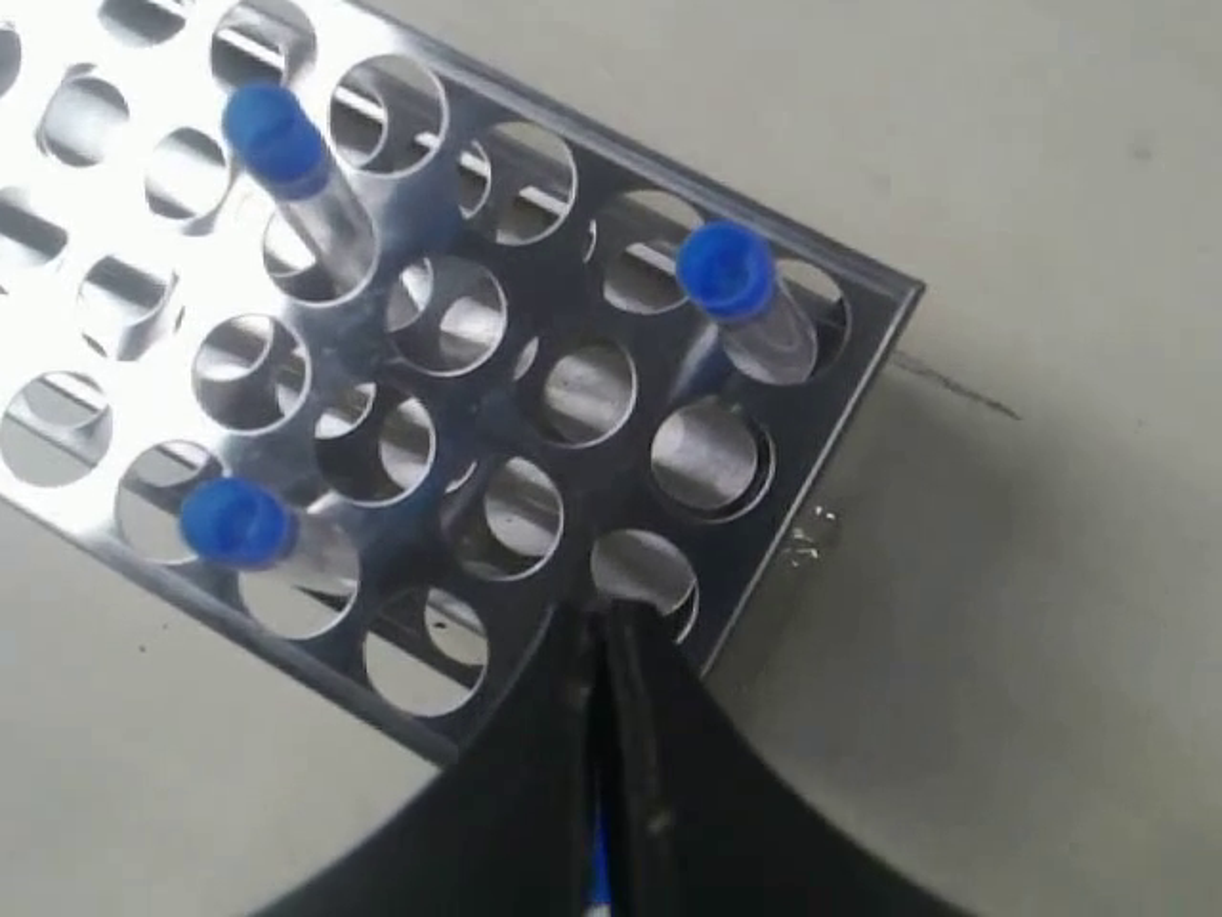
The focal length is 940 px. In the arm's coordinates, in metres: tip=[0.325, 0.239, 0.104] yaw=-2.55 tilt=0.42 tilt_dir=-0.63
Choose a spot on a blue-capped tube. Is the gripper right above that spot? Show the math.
Blue-capped tube: pixel (273, 134)
Where the gripper would land: (667, 560)
Error right in the image ≈ -0.050 m
Error up in the image ≈ 0.072 m
Image right, in the arm's axes = (cos(yaw), sin(yaw)) = (cos(-2.55), sin(-2.55)) = (-0.830, -0.558)
Image up, in the arm's axes = (-sin(yaw), cos(yaw)) = (0.558, -0.830)
Move = error right × image right + error up × image up = -0.050 × (-0.830, -0.558) + 0.072 × (0.558, -0.830) = (0.082, -0.032) m
New position = tip + move = (0.325, 0.239) + (0.082, -0.032) = (0.407, 0.207) m
Length of the move = √(0.082² + (-0.032)²) = 0.088 m
Lined up (within 0.02 m)? 0.088 ≥ 0.02, so no
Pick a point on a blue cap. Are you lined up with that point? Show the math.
Blue cap: pixel (728, 266)
Where the gripper would land: (667, 560)
Error right in the image ≈ 0.015 m
Error up in the image ≈ 0.053 m
Image right, in the arm's axes = (cos(yaw), sin(yaw)) = (cos(-2.55), sin(-2.55)) = (-0.830, -0.558)
Image up, in the arm's axes = (-sin(yaw), cos(yaw)) = (0.558, -0.830)
Move = error right × image right + error up × image up = 0.015 × (-0.830, -0.558) + 0.053 × (0.558, -0.830) = (0.017, -0.052) m
New position = tip + move = (0.325, 0.239) + (0.017, -0.052) = (0.342, 0.187) m
Length of the move = √(0.017² + (-0.052)²) = 0.055 m
Lined up (within 0.02 m)? 0.055 ≥ 0.02, so no
